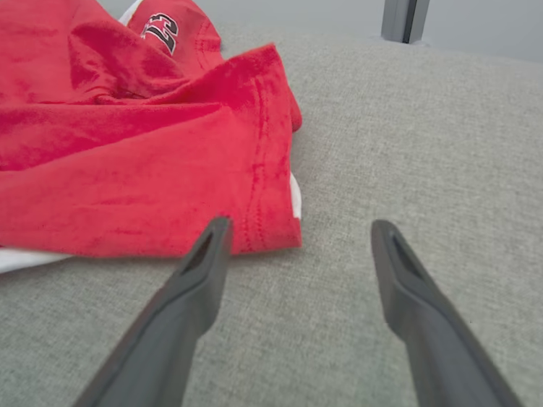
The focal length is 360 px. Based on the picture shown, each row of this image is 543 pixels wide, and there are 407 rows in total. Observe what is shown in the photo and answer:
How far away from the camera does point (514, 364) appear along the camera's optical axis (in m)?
0.104

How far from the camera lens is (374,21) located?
1.786 ft

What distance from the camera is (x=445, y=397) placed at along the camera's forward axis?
59 millimetres

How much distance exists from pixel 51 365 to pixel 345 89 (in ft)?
0.661

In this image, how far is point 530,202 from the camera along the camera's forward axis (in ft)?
0.479

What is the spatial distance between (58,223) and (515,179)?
199 mm

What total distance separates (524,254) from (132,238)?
6.03 inches

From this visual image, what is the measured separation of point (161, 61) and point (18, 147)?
0.271 feet

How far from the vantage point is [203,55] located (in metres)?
0.250

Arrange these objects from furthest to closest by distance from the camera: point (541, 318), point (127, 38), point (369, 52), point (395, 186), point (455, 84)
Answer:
point (369, 52)
point (455, 84)
point (127, 38)
point (395, 186)
point (541, 318)

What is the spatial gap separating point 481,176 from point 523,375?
92mm

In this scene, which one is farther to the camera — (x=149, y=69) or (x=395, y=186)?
(x=149, y=69)

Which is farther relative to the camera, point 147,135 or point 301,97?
point 301,97

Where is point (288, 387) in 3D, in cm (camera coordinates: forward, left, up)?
(10.8, -0.5, -5.7)

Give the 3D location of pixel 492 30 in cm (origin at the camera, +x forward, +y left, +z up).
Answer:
(47.8, -31.7, 25.2)

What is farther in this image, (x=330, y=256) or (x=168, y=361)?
(x=330, y=256)

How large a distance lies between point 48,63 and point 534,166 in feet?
0.914

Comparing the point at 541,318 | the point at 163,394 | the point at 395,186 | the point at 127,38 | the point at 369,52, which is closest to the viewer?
the point at 163,394

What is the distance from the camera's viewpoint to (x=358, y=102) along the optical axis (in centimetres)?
20.9

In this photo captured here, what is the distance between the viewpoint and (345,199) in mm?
155

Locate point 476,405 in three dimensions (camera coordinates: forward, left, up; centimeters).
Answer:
(5.6, -3.5, -3.4)

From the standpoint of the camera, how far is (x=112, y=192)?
15.1cm

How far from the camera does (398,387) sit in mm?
104
